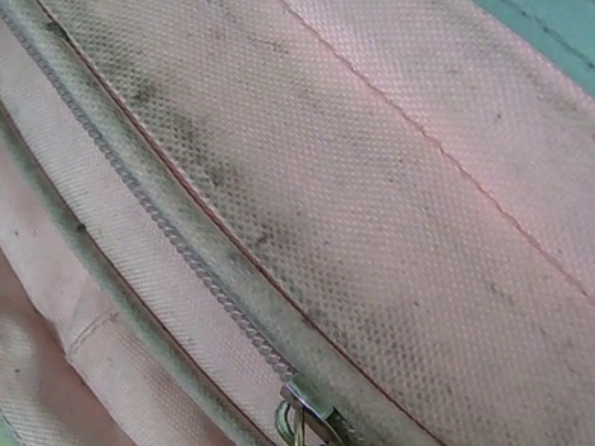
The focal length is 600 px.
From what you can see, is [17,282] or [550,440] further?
[17,282]

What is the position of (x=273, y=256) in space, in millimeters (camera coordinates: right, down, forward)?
(-3, 5, 82)

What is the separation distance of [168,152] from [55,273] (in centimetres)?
5.0

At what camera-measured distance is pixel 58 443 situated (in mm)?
118

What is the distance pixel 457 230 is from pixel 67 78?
6.3 centimetres

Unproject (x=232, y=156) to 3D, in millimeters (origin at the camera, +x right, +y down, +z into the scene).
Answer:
(-9, -9, 86)

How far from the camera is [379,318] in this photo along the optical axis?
0.259 ft

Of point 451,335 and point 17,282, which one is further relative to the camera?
point 17,282

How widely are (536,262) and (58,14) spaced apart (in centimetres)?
8.0

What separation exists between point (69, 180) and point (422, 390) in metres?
0.07

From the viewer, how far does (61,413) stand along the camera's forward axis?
0.12 m

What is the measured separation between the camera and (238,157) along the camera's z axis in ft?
0.28

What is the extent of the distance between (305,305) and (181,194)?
0.02m

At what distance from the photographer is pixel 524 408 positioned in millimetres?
75

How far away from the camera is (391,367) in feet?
0.26

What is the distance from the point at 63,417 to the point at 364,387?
74 millimetres

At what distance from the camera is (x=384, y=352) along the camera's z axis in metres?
0.08

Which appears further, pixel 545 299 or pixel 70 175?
pixel 70 175

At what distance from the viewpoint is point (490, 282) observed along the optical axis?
7.9 centimetres

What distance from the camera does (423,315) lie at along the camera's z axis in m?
0.08

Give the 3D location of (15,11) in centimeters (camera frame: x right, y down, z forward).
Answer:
(-4.4, -3.3, 9.6)
